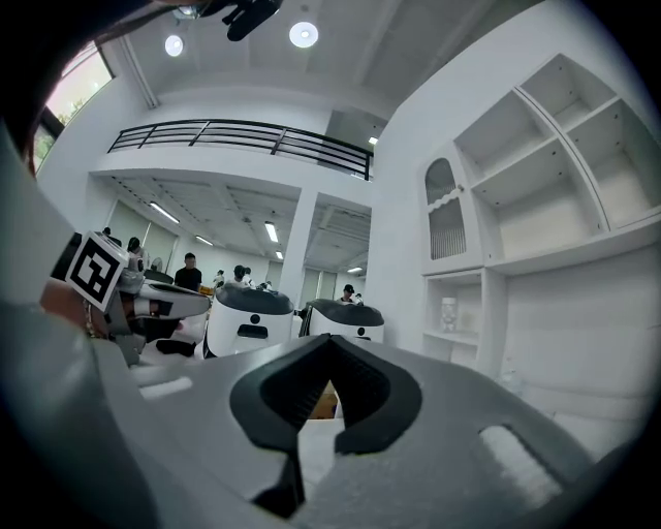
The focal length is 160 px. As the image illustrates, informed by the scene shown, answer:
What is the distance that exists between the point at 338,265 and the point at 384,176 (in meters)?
4.215

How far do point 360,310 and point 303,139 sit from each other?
2615mm

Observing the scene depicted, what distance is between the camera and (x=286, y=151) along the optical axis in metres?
2.019

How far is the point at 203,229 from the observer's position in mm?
4395

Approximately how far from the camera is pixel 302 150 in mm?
2123

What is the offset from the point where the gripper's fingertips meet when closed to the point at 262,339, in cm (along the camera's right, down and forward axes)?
(-37.6, 39.2, 68.1)

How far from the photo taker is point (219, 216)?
3355 millimetres

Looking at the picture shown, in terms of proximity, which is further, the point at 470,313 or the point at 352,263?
the point at 352,263

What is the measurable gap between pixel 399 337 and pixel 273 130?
3232mm

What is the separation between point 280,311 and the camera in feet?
2.864

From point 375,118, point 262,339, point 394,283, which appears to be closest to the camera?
point 262,339

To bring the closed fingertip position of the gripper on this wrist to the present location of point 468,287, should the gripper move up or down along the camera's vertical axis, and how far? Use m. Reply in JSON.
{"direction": "down", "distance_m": 0.077}

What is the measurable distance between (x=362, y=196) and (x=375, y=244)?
73.9 cm

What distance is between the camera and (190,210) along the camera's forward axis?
3.136 meters

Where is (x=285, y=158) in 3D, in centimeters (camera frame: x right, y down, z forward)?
(-59.2, -134.2, 179.3)

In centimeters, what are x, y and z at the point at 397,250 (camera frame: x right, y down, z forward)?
(57.1, -8.8, 127.9)

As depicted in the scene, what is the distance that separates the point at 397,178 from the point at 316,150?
1.448 metres

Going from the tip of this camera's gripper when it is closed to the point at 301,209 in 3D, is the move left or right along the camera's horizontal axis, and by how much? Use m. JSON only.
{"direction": "left", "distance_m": 0.338}

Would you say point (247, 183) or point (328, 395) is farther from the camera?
point (247, 183)

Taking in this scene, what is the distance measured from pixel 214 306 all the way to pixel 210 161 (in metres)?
1.965

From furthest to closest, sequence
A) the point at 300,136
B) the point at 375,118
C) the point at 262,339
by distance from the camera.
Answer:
the point at 375,118
the point at 300,136
the point at 262,339

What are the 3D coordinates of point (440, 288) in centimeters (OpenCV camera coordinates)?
(51.5, 13.2, 63.9)

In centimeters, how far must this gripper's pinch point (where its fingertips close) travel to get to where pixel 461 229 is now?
65.4

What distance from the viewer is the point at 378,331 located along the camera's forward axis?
0.973 metres

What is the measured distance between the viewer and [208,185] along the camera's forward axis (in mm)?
2185

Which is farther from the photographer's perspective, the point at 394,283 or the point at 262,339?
the point at 394,283

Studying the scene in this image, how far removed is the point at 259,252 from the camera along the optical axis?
5.639 m
